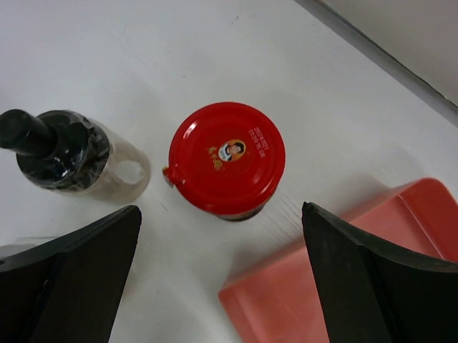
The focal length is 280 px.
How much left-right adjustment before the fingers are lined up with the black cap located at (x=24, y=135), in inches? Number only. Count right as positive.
-4.4

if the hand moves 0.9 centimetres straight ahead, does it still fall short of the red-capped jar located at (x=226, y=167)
yes

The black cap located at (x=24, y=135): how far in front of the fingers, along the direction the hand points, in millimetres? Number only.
39

